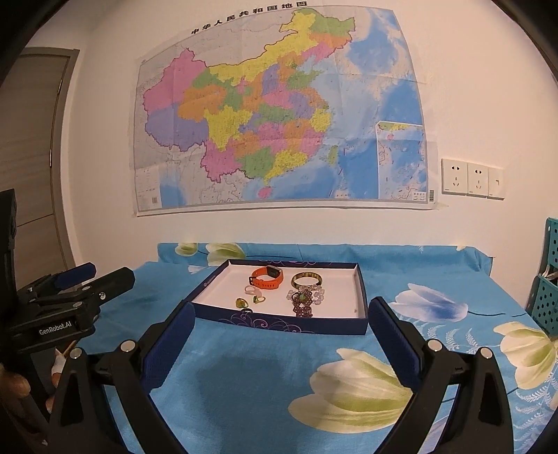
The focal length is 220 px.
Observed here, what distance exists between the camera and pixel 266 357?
0.819 feet

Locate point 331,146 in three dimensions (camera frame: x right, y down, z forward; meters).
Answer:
(0.117, -0.219, 0.452)

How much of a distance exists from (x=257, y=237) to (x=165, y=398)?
1.454ft

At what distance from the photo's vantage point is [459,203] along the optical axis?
0.41 metres

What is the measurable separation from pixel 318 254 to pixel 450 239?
14.48 inches

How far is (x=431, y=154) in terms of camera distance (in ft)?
1.29

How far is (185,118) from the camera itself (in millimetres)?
509

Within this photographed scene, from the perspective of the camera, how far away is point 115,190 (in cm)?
65.5

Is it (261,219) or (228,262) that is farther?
(261,219)

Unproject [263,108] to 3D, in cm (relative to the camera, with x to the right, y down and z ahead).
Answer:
(-4.3, -32.9, 45.6)

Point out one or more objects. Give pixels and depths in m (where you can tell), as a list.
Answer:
- dark blue tray (279, 325): 0.295 m
- green bangle (306, 279)
- purple bead bracelet (305, 300)
- orange watch (267, 278)
- door (31, 140)

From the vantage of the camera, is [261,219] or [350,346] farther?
[261,219]

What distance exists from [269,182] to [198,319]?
35.1cm

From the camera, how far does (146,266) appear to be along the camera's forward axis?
1.796 feet

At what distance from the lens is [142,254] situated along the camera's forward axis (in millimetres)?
697

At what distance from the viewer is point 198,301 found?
0.36 metres

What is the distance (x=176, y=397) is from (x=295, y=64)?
26.85 inches
